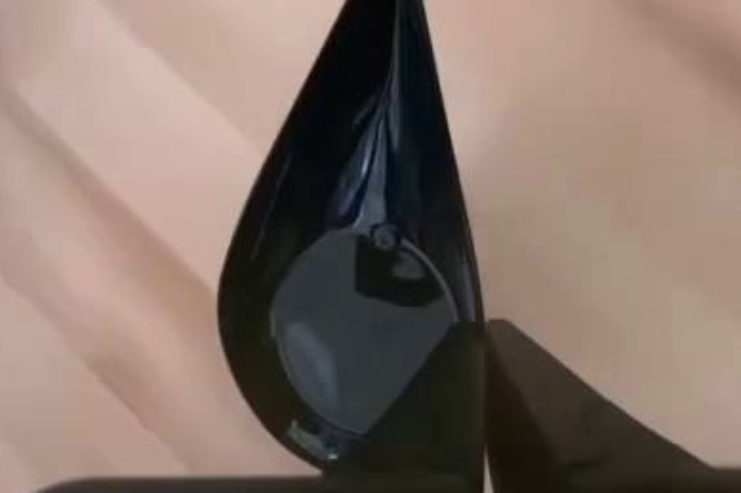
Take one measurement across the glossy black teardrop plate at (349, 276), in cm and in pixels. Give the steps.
True span ≈ 3.9 cm
Opposite edges: (244, 210), (455, 167)
Span in the image = √((455 − 244)² + (210 − 167)²) = 215 px
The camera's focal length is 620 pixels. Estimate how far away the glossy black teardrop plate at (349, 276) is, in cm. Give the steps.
Distance from the camera = focal length × true span ÷ span in the image = 620 × 3.9 ÷ 215 = 11.2 cm
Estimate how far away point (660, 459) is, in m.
0.061
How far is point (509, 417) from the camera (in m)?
0.079
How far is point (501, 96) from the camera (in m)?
0.151
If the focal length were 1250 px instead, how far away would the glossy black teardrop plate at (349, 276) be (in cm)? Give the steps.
Distance from the camera = focal length × true span ÷ span in the image = 1250 × 3.9 ÷ 215 = 22.7 cm
